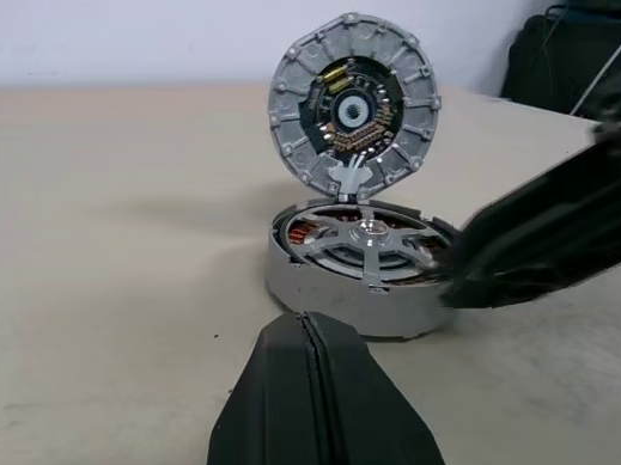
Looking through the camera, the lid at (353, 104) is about 0.241 meters away.
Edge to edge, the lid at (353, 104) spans 0.084 meters.
